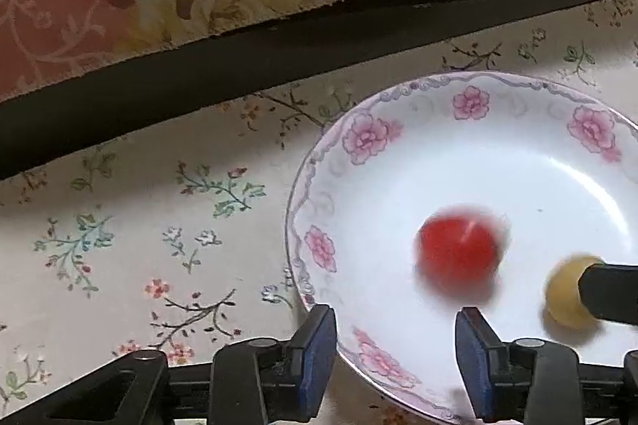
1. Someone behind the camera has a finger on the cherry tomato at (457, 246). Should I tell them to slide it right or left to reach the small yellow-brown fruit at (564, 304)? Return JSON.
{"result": "right"}
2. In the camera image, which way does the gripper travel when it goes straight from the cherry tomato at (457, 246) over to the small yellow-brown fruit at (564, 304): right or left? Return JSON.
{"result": "right"}
